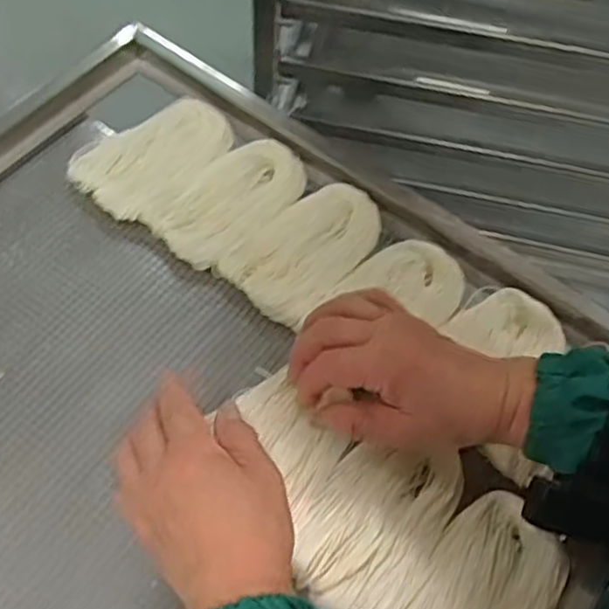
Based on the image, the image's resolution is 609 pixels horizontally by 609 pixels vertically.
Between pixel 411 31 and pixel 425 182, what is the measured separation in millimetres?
274

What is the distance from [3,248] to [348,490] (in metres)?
0.338

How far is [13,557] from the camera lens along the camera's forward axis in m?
0.442

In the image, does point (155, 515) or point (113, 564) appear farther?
point (113, 564)

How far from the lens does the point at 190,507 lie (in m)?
0.373

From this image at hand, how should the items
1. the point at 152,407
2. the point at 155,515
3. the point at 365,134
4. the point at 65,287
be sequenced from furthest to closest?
the point at 365,134 → the point at 65,287 → the point at 152,407 → the point at 155,515

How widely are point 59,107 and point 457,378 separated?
44.6cm

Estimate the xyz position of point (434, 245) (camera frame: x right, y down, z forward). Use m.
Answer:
(0.109, -0.049, 0.585)

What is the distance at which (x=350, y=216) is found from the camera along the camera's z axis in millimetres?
600

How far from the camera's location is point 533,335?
0.549m

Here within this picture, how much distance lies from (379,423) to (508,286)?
0.204 meters

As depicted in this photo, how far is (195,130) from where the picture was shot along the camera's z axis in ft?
2.022

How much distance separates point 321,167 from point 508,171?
0.521 metres

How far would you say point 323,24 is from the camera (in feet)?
2.874

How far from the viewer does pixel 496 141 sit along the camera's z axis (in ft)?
3.292

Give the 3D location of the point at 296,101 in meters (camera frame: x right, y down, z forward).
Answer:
(-0.011, -0.288, 0.997)

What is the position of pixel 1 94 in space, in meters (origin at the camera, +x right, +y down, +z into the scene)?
(-0.278, -0.192, 0.643)

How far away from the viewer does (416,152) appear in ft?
3.370

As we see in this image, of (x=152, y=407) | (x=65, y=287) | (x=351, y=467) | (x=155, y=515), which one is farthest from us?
(x=65, y=287)

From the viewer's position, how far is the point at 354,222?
597mm

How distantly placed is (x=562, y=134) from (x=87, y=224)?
697 millimetres

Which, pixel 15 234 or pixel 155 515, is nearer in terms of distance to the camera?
pixel 155 515

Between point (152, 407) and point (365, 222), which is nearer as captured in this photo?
point (152, 407)
